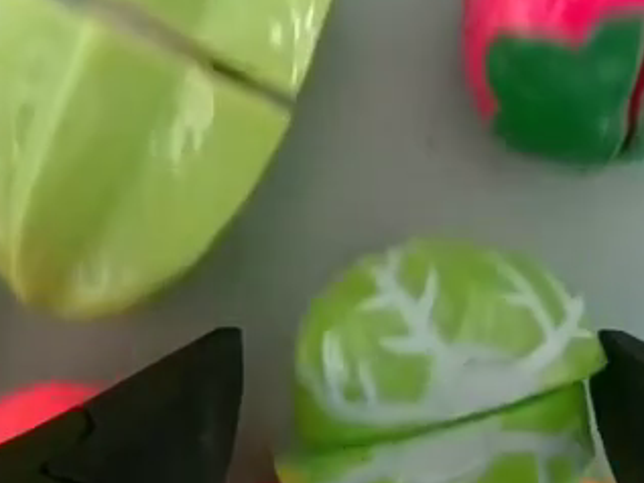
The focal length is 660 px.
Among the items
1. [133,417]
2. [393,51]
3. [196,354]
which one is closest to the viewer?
[133,417]

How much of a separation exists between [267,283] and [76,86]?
0.05 m

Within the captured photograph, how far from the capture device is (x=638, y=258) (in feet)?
0.41

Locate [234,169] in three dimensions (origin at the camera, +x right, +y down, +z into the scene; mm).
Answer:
(-12, -10, 90)

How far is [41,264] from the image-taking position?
0.09 m

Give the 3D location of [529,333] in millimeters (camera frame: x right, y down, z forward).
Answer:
(29, 13, 89)

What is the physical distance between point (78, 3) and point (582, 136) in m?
0.07

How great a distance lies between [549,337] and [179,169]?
55mm

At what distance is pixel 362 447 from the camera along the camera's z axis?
0.09 m

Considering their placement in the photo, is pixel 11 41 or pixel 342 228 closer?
pixel 11 41

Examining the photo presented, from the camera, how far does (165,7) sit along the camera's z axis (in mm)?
83

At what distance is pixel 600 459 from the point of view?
0.391 feet

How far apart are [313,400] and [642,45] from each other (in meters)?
0.07

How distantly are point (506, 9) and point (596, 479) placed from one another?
0.283ft

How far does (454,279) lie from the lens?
3.64 inches

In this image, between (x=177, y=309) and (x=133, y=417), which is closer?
(x=133, y=417)

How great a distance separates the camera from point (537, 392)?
8.8 cm

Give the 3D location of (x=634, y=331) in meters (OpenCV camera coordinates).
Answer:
(0.062, 0.018, 0.127)

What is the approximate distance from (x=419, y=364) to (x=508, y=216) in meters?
0.05

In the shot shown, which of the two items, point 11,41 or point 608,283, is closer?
point 11,41

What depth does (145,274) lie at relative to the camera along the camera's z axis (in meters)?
0.09

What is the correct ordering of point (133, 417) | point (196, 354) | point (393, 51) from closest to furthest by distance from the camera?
point (133, 417) → point (196, 354) → point (393, 51)

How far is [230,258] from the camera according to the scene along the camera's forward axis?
0.409 ft
